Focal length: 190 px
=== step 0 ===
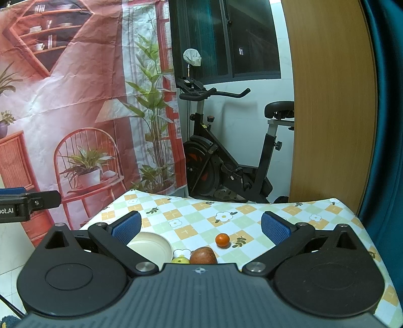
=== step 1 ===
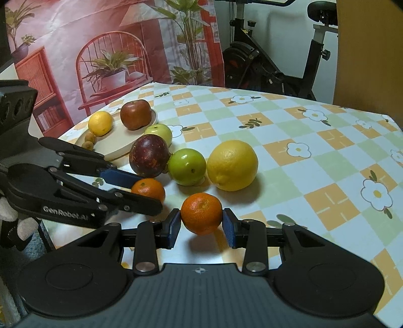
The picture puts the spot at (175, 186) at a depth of 23.7 cm.
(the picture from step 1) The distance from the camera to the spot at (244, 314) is 3.5 cm.
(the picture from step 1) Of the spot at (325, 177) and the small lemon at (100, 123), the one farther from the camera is the small lemon at (100, 123).
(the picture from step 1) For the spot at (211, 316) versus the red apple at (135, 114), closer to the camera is the spot at (211, 316).
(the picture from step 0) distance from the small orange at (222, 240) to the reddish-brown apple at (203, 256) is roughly 10.0 cm
